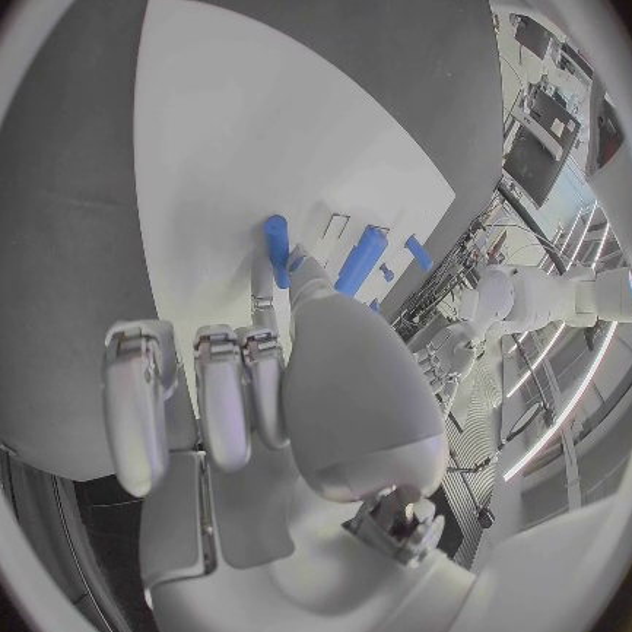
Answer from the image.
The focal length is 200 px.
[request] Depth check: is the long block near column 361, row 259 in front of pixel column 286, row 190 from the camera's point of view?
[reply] No
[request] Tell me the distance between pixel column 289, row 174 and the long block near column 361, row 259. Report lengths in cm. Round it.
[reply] 9 centimetres
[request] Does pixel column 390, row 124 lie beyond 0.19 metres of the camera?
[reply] No
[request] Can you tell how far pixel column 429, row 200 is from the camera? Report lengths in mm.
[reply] 230 millimetres
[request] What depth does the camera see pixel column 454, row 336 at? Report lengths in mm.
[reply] 346 millimetres
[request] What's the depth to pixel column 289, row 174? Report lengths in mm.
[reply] 106 millimetres
